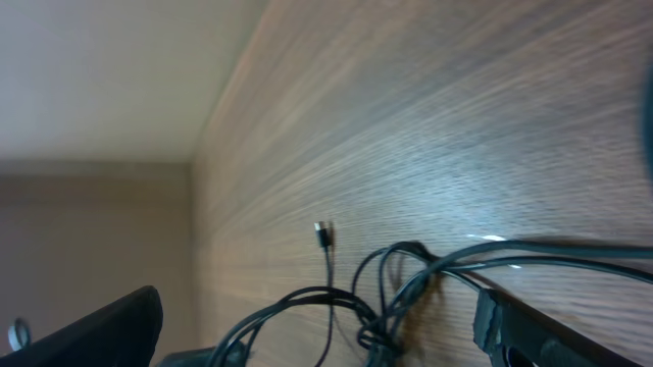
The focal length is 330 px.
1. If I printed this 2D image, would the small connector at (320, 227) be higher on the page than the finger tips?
Yes.
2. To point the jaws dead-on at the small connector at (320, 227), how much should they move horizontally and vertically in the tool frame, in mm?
Left by 3 mm / down by 97 mm.
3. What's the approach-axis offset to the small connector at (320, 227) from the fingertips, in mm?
About 194 mm.
